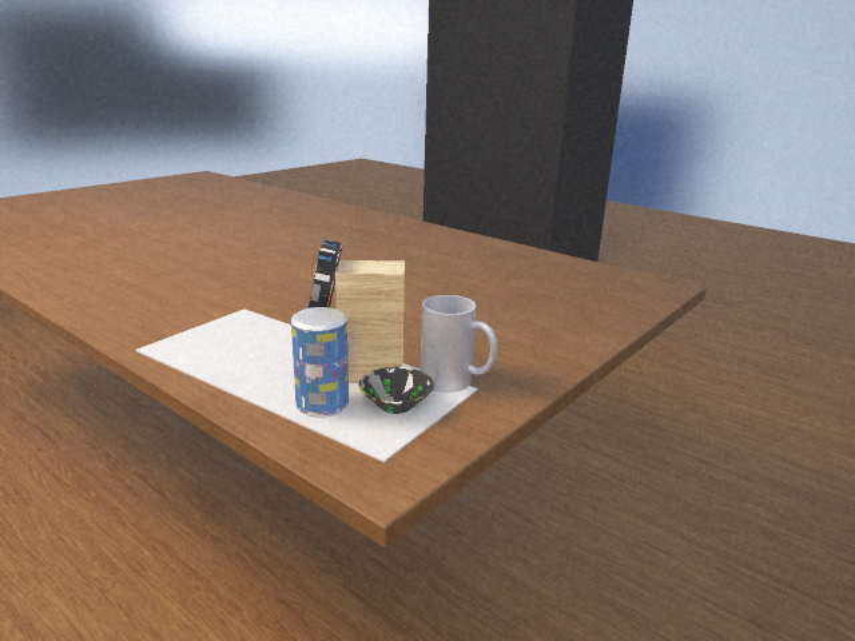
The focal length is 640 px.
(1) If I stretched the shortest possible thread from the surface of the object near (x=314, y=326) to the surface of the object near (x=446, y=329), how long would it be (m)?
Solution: Approximately 0.106 m
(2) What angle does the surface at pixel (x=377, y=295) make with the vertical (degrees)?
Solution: Approximately 0 deg
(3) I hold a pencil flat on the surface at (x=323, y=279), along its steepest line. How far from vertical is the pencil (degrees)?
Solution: Approximately 0 deg
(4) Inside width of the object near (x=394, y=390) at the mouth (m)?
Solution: Approximately 0.087 m
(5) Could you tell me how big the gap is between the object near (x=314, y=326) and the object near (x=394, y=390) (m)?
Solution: Approximately 0.012 m
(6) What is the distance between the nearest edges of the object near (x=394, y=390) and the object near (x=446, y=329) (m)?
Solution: Approximately 0.014 m
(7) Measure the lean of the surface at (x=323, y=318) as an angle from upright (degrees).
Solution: Approximately 89 deg
